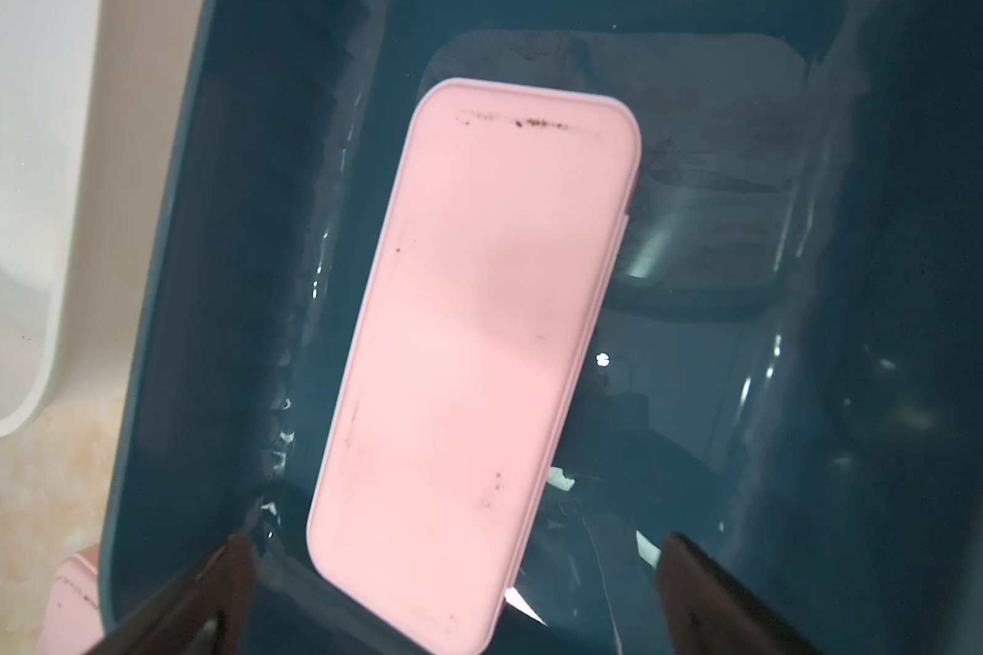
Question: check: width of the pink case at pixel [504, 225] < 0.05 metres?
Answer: No.

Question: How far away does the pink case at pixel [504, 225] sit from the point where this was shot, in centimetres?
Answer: 14.4

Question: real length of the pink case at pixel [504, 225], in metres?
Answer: 0.191

